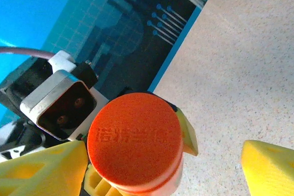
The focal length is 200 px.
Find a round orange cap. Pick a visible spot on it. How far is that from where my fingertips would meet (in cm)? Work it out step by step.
Where the fingertips would meet: at (163, 150), depth ≈ 9.3 cm
Round orange cap: at (135, 140), depth ≈ 9.7 cm
Ahead = object depth - fingertip depth = 9.7 - 9.3 = 0.4 cm
Right of the fingertips ≈ -1.4 cm
Down from the fingertips ≈ -0.4 cm
Straight-line distance = √(ahead² + right² + down²) = √(0.4² + (-1.4)² + (-0.4)²) = 1.5 cm
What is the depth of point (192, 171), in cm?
42.3
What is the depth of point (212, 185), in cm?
36.7
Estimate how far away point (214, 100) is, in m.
0.470
